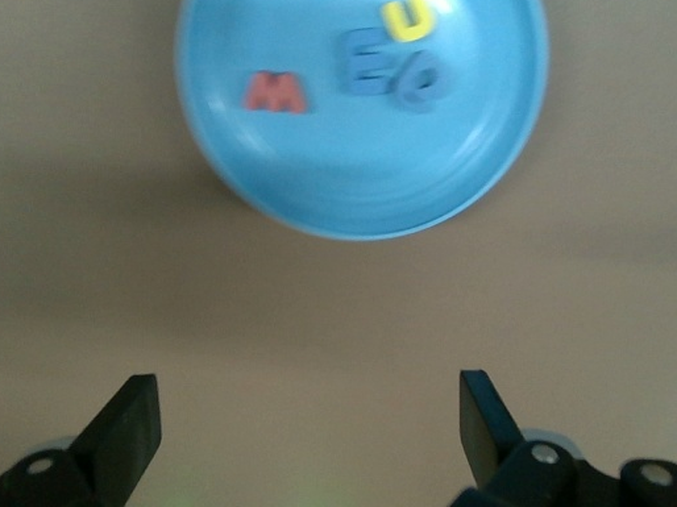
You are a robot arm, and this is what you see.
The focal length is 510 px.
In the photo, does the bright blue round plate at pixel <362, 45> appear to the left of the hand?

No

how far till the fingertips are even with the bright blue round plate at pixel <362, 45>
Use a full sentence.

Looking down the gripper's axis, the fingertips are behind the bright blue round plate at pixel <362, 45> by 13.8cm.

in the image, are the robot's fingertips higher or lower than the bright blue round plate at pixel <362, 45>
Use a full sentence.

The robot's fingertips are lower in the image.

